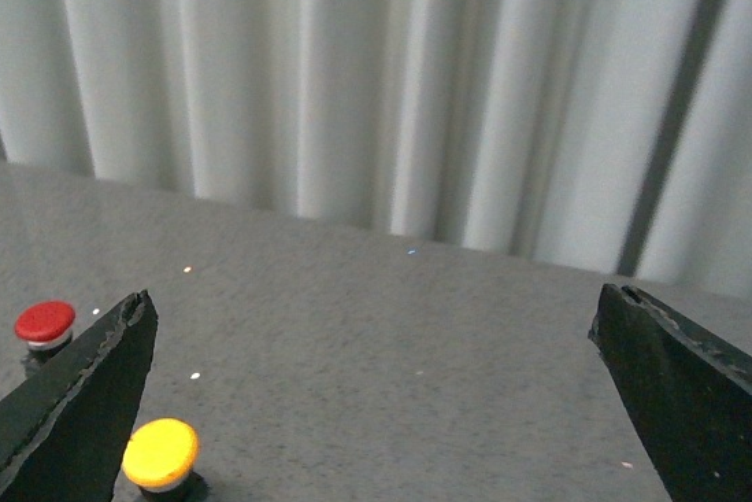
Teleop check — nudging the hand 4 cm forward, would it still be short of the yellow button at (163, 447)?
yes
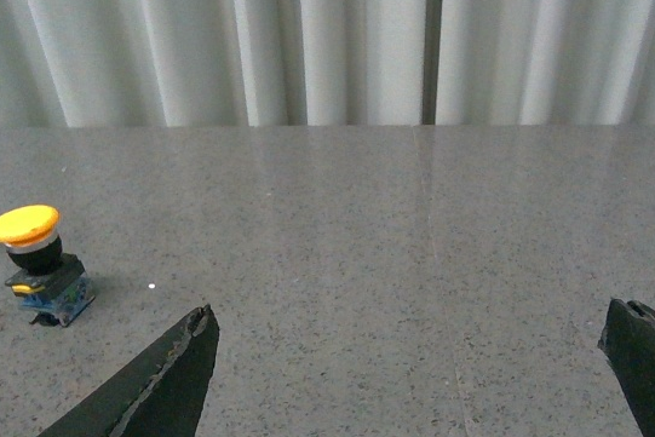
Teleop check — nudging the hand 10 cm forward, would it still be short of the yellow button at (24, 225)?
yes
